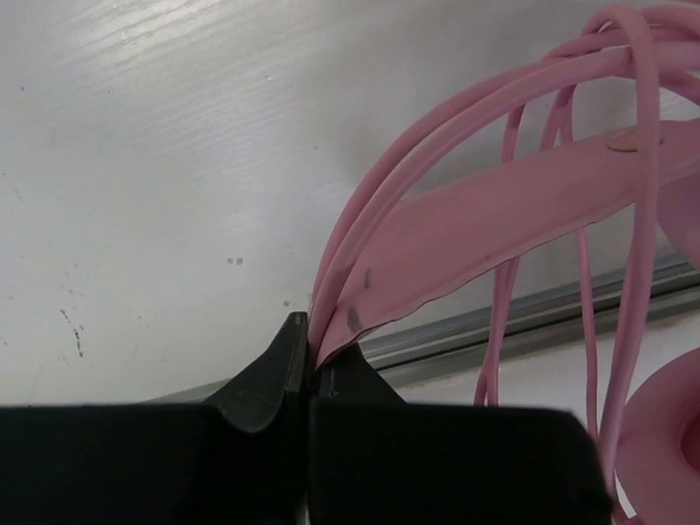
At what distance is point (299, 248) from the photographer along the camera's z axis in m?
0.256

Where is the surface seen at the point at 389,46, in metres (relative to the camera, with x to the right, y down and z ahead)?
(0.017, -0.092, 0.201)

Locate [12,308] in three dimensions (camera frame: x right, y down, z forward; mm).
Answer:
(-206, 28, 277)

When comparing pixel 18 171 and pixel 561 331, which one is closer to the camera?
pixel 18 171

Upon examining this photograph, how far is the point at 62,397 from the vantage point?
32.3cm

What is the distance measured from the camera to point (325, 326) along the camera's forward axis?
0.110 m

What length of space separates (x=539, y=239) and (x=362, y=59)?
5.35 inches

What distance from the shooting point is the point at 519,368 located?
0.988ft

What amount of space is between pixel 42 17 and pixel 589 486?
0.246m

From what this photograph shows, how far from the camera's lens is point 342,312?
0.107 m

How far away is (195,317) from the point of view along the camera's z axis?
0.283 meters

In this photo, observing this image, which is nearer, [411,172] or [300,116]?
[411,172]

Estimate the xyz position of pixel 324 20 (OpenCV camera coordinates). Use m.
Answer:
(-0.011, -0.100, 0.195)

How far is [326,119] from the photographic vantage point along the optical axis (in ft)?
0.714

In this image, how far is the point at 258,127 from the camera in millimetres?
219

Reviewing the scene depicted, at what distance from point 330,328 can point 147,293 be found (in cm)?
20.1

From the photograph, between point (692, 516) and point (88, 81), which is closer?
point (692, 516)

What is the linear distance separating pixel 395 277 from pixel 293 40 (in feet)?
0.456

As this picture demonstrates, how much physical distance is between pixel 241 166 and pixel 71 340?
0.170 meters

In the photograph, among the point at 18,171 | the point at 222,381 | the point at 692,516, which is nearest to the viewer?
the point at 692,516

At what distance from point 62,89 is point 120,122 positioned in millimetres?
27

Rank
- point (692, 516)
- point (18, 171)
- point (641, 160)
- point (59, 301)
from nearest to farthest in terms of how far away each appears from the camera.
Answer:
point (641, 160)
point (692, 516)
point (18, 171)
point (59, 301)

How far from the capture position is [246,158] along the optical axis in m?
0.227
